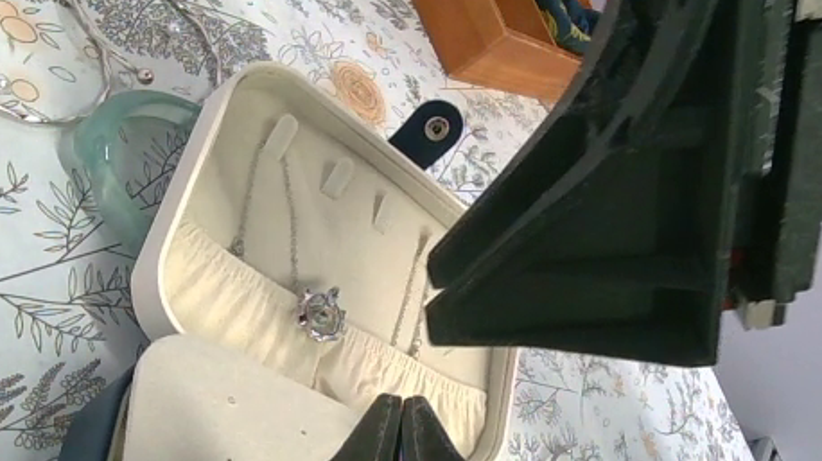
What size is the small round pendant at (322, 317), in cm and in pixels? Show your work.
Real size ≈ 1.7 cm
Opposite edges: (322, 293), (322, 341)
Size in the image = 341 - 293 = 48 px
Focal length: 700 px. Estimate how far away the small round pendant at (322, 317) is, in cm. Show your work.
Depth = focal length * real size / size in the image = 700 * 1.7 / 48 = 24.8 cm
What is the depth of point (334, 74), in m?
0.358
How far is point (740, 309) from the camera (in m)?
0.188
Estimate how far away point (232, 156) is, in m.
0.230
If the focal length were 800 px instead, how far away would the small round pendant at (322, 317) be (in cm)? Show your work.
Depth = focal length * real size / size in the image = 800 * 1.7 / 48 = 28.3 cm
